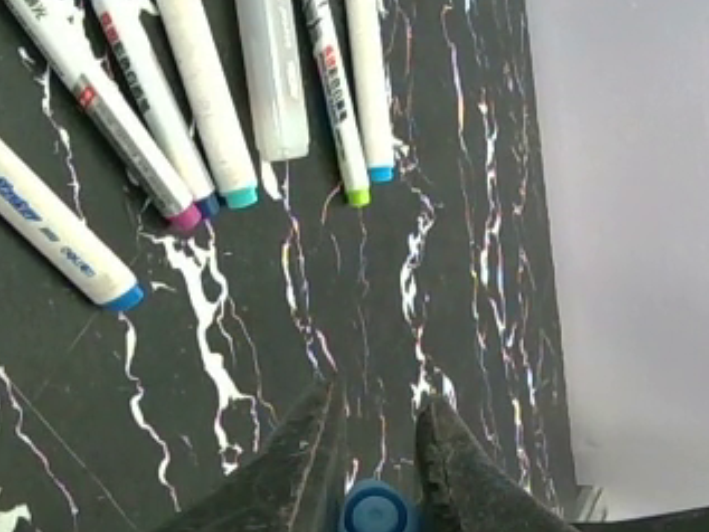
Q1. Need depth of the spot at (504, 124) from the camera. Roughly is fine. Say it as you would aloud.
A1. Five hundred fifty-eight millimetres.

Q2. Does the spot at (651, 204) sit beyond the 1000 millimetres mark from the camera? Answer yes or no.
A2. No.

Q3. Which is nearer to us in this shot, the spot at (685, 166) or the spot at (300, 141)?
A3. The spot at (300, 141).

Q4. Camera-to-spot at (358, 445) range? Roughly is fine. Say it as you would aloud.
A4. Three hundred seventy-six millimetres.

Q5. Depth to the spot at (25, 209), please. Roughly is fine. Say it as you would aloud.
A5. Two hundred fifteen millimetres.

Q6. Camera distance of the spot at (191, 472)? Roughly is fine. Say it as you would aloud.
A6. Two hundred seventy-nine millimetres.

